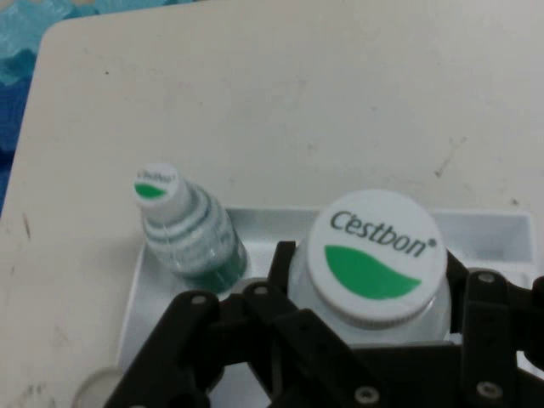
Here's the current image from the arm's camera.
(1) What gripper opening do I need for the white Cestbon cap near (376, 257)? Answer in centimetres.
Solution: 4.0
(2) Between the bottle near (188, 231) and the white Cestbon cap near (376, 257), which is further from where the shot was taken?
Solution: bottle
